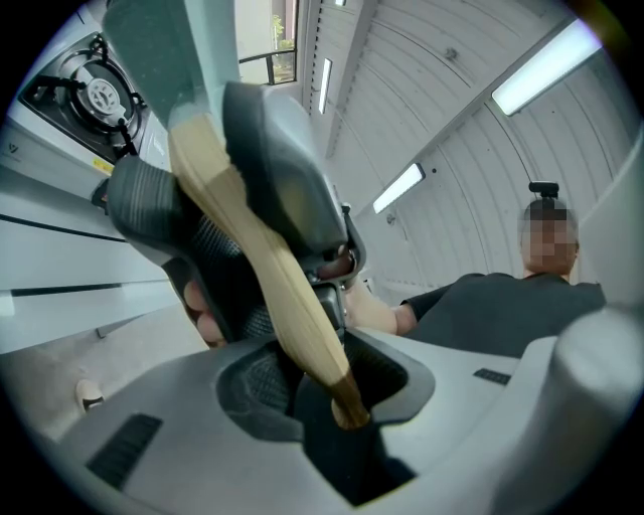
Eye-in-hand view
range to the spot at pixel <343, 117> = 240.1 centimeters.
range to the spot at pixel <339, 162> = 331.7 centimeters.
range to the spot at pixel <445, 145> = 113.4 centimeters.
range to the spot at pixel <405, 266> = 264.4 centimeters.
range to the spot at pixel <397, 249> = 266.3 centimeters.
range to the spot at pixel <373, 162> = 228.6 centimeters.
